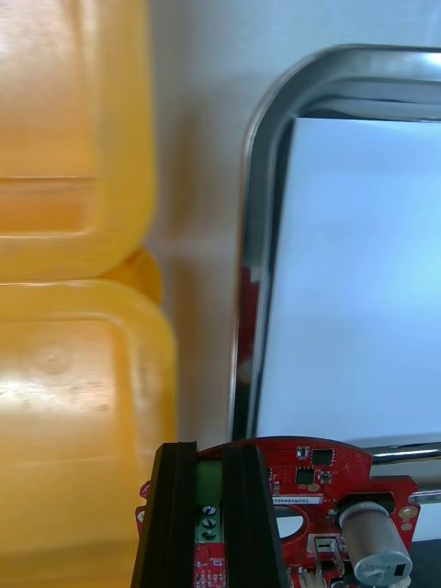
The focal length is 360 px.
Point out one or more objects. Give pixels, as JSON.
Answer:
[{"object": "board", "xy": [317, 483]}]

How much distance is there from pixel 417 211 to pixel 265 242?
0.262ft

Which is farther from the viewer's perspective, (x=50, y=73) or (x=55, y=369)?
(x=55, y=369)

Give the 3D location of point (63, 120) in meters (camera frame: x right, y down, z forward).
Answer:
(-0.062, -0.069, 0.149)

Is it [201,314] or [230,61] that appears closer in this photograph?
[230,61]

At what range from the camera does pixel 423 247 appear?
0.630 ft

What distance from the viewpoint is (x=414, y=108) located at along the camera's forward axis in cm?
16.2

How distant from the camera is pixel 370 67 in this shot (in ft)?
0.50

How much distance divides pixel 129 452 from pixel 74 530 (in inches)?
3.48

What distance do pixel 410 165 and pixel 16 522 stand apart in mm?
329

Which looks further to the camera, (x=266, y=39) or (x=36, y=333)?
(x=36, y=333)

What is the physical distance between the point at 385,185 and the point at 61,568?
0.35 m

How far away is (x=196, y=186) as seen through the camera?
0.547 ft

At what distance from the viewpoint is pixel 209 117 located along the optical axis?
0.509 ft

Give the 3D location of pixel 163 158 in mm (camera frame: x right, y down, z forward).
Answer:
(-22, -56, 160)

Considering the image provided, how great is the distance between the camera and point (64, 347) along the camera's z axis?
0.636 ft

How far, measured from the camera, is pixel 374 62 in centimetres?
15.1

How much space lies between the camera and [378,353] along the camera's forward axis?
219mm
